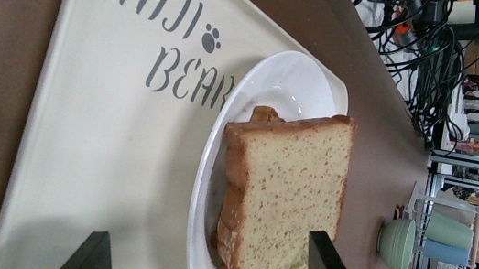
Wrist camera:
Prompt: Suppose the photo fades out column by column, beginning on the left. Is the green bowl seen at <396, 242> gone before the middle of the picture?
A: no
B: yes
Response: A

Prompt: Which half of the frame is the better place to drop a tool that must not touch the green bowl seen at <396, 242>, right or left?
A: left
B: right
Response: A

